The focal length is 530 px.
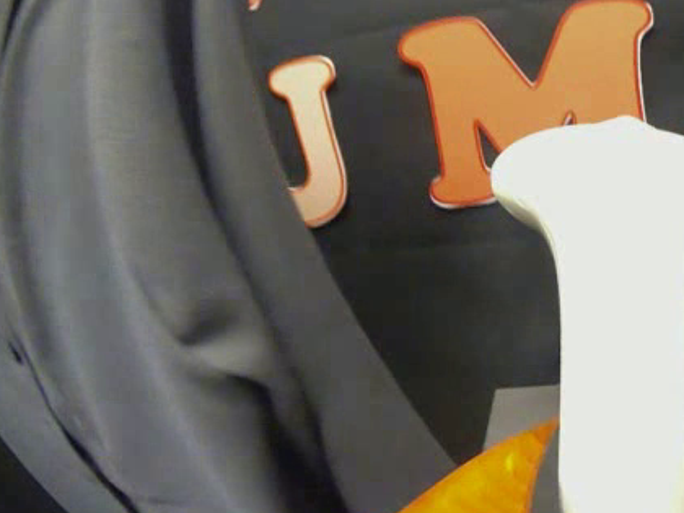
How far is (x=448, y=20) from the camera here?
2.501ft

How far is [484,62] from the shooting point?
0.77 m

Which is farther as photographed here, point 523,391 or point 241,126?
point 523,391

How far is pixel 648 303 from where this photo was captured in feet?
0.38

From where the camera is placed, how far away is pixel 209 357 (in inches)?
7.91

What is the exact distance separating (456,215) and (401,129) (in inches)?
7.51

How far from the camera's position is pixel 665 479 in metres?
0.09

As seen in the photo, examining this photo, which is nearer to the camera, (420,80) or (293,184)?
(420,80)

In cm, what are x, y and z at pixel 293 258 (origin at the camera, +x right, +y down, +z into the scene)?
(-2.1, 0.1, 23.1)

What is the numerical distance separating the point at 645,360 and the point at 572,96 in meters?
0.76

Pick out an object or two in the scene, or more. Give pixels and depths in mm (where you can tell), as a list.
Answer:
- white steamer [626, 362]: 112 mm
- soft grey shirt [96, 248]

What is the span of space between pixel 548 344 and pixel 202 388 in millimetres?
873

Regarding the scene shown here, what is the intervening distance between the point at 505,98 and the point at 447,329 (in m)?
0.50

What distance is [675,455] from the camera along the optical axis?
0.09 meters

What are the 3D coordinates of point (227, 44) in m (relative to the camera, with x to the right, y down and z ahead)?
(-0.059, -0.094, 0.209)

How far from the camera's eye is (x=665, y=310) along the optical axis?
11.5cm

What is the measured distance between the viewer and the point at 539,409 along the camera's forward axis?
1.214ft

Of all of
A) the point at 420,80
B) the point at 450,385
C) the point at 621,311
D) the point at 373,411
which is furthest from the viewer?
the point at 450,385
